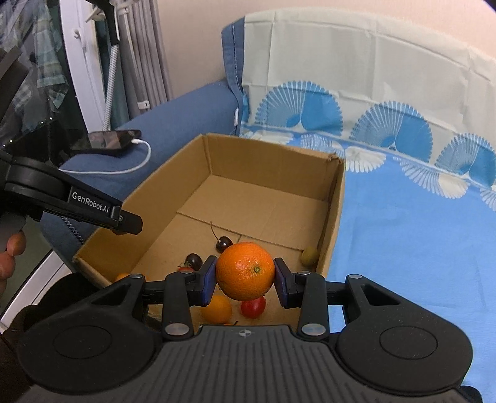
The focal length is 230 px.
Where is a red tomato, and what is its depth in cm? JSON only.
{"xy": [253, 307], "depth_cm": 26.5}
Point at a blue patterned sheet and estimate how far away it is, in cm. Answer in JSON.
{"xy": [403, 235], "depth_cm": 38.3}
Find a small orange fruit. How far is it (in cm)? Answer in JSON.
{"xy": [217, 309], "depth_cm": 25.7}
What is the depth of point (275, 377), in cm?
4.0
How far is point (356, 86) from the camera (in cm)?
53.3
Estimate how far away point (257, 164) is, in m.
0.444
